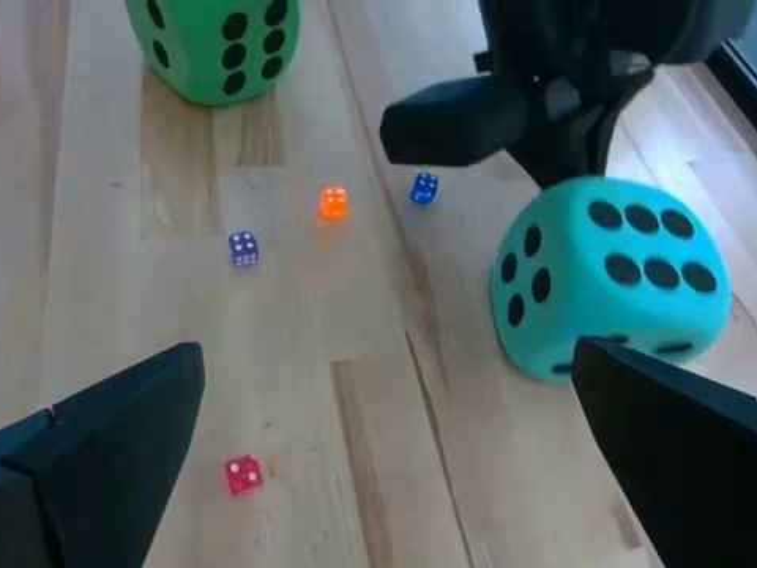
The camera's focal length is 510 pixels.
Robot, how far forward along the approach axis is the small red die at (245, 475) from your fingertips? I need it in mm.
The small red die at (245, 475) is 75 millimetres ahead.
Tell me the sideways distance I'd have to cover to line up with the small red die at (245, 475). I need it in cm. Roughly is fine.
Should be 6 centimetres left.
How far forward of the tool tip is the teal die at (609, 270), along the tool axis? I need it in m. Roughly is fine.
That'd be 0.10 metres.
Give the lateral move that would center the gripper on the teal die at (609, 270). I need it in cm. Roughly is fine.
10 centimetres right to line up with the teal die at (609, 270).
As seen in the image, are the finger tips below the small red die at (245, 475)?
No.
